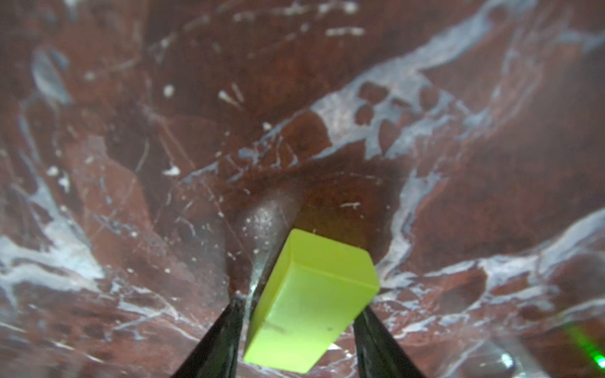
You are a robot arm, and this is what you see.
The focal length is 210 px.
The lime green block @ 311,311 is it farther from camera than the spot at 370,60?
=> Yes
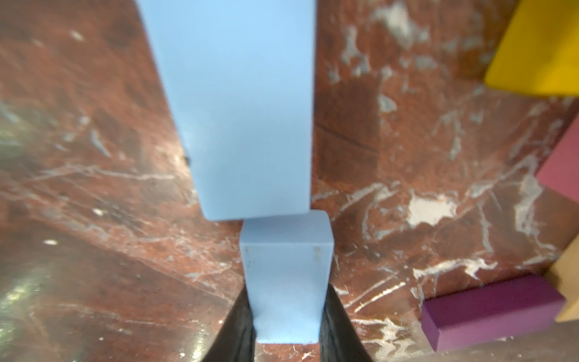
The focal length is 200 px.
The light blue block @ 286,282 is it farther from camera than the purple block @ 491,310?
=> No
